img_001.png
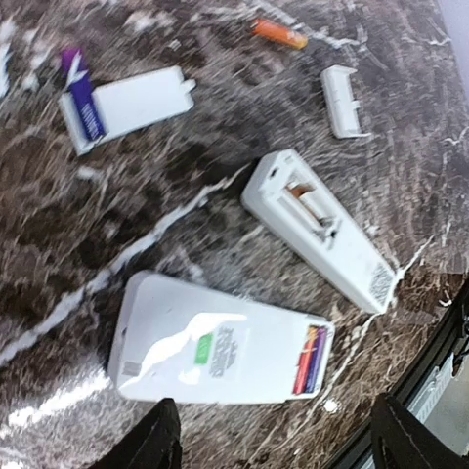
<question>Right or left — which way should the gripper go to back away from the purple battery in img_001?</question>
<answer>Right.</answer>
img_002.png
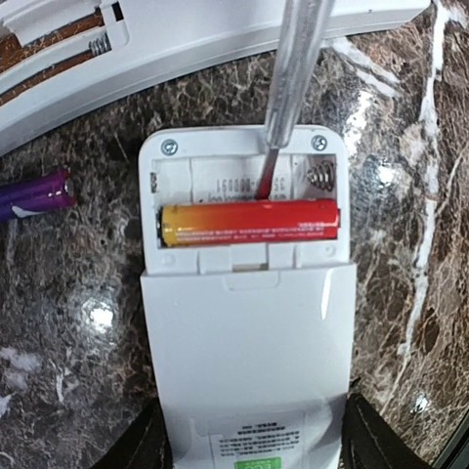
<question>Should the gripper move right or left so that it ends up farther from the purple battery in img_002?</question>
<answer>Right.</answer>
